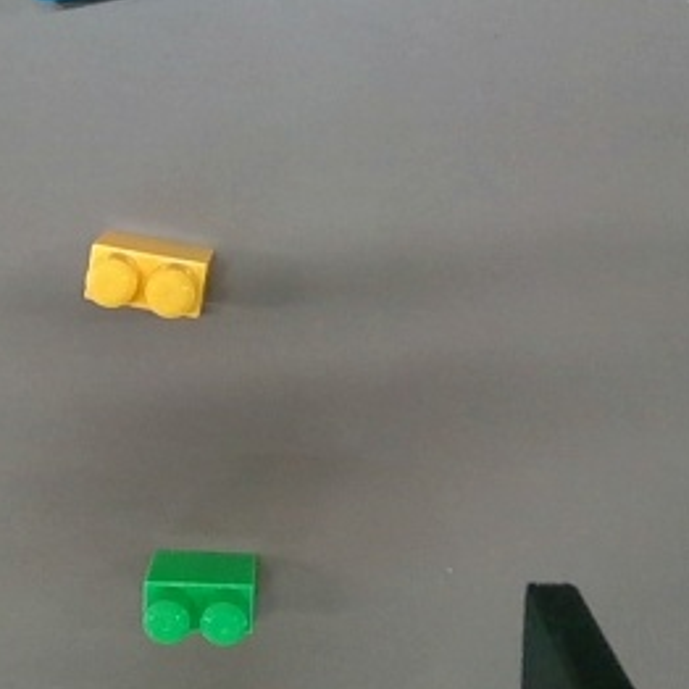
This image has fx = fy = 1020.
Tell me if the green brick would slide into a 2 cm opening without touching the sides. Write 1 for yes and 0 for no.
0
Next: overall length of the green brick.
6.3 cm
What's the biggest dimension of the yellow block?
6.1 cm
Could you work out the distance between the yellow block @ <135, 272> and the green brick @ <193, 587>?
18.9 cm
